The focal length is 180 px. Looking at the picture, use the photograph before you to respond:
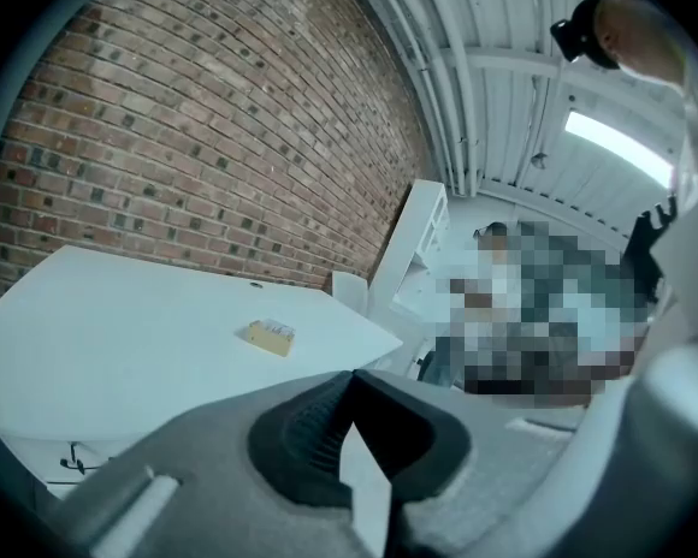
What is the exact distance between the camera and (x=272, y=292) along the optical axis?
73.8 cm

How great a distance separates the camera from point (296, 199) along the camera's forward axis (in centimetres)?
81.9

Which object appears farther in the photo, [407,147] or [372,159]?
[407,147]

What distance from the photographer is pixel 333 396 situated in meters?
0.084

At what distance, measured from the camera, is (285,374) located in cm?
33.7

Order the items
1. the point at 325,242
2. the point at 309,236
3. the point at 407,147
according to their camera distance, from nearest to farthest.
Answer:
the point at 309,236 < the point at 325,242 < the point at 407,147

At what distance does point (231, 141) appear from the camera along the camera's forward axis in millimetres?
507

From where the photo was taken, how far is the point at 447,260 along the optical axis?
2340 mm

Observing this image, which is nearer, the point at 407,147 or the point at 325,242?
the point at 325,242

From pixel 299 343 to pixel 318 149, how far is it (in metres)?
0.871

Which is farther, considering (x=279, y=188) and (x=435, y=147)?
(x=435, y=147)

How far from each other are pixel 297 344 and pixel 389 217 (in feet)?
4.467

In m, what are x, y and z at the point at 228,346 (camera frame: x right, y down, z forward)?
(-0.254, 0.141, 0.329)

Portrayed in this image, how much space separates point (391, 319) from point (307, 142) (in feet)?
4.173

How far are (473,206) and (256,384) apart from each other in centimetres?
315.2

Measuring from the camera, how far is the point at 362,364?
1.626 ft

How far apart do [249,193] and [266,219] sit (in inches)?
5.37

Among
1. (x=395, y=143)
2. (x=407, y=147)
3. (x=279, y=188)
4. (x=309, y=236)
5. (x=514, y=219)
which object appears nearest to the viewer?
(x=279, y=188)

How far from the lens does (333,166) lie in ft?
2.947

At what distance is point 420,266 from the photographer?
6.118 ft

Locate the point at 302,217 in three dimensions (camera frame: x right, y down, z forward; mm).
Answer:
(-235, -315, 886)

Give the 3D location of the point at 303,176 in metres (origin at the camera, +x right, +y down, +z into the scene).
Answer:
(-0.216, -0.493, 0.796)

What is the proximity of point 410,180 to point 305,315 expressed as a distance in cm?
162.3
